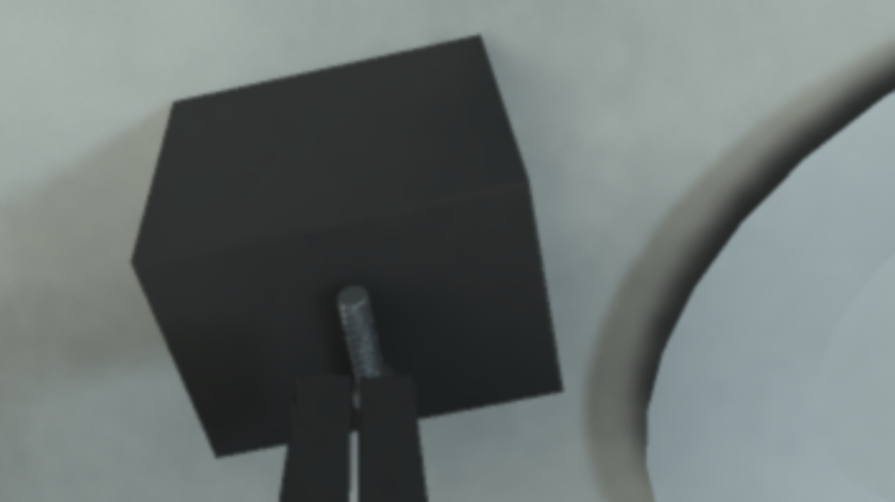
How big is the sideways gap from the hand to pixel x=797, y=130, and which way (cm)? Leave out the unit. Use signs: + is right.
9.3
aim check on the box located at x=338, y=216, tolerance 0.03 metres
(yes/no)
yes
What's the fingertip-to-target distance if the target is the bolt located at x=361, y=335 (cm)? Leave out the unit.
2.2
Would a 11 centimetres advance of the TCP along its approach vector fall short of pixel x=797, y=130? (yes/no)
no
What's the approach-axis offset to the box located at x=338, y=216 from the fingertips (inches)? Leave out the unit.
1.2
